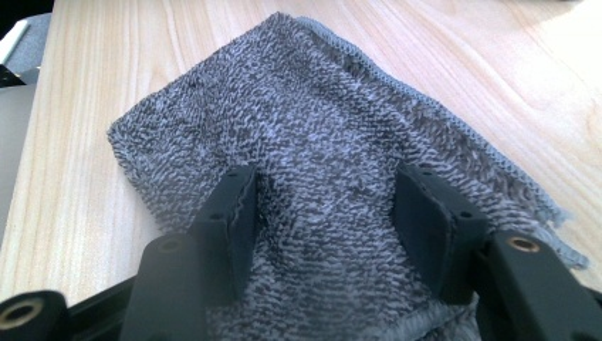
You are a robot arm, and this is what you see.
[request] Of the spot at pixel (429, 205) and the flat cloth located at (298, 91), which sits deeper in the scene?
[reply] flat cloth located at (298, 91)
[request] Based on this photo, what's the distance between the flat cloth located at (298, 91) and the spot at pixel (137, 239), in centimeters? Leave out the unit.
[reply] 9.4
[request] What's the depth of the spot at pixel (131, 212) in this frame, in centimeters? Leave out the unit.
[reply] 13.0
